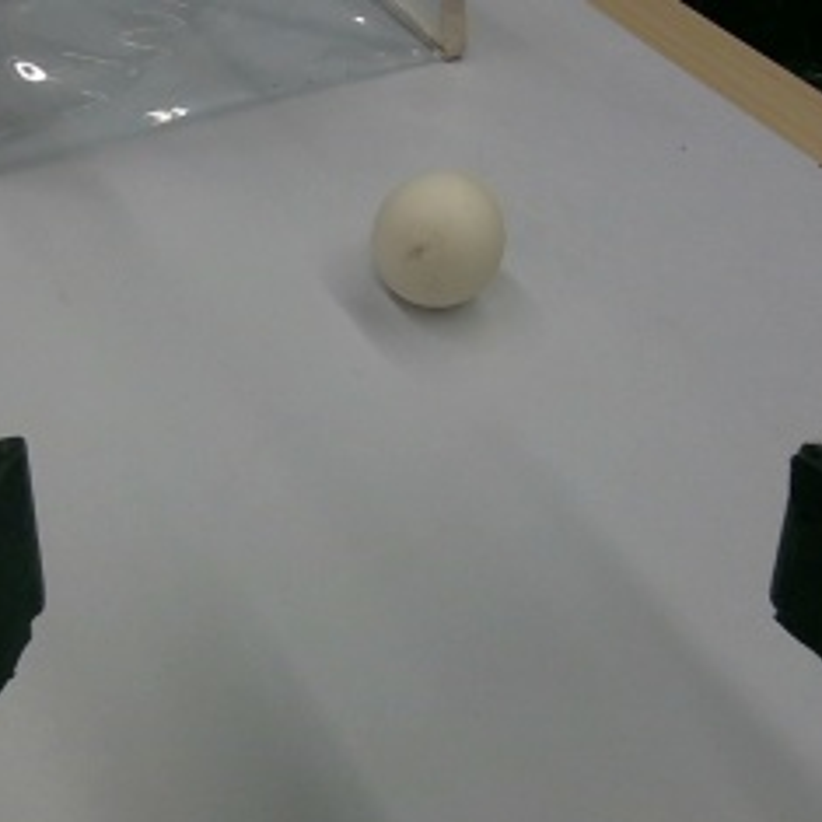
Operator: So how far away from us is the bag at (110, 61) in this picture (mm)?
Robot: 301 millimeters
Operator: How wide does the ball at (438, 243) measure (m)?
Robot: 0.038 meters
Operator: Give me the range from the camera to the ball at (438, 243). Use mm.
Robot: 211 millimeters
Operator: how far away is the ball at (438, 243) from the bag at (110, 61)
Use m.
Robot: 0.176 meters
